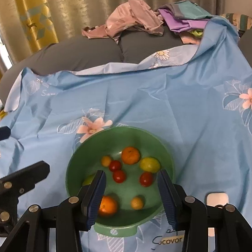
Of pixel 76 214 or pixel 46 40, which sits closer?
pixel 76 214

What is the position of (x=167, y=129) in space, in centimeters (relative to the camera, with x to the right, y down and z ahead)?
(11.3, 0.9, 37.3)

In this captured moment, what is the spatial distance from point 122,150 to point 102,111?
0.17m

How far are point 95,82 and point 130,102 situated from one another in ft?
0.82

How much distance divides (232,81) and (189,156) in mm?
377

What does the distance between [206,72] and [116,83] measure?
378 mm

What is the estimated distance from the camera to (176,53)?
0.48m

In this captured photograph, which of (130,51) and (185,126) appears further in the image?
(130,51)

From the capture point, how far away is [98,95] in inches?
20.34

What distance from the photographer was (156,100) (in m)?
0.46

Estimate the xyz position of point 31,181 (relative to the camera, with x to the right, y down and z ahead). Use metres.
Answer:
(-0.078, 0.043, 0.089)

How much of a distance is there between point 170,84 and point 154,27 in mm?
252

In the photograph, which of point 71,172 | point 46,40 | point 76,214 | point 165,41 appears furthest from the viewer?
point 46,40

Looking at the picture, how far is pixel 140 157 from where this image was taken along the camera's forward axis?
320mm

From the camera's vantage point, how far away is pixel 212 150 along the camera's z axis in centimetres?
31.3

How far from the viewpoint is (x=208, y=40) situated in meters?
0.40

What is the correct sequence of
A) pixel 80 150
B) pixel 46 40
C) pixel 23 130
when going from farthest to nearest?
1. pixel 46 40
2. pixel 23 130
3. pixel 80 150

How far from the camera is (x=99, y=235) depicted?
0.712 ft

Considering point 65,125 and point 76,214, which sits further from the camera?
point 65,125

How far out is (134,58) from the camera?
0.56 m

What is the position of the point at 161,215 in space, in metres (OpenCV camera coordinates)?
(0.067, 0.169, 0.222)

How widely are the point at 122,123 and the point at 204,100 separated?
0.30 m

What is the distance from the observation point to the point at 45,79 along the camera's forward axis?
0.53 meters
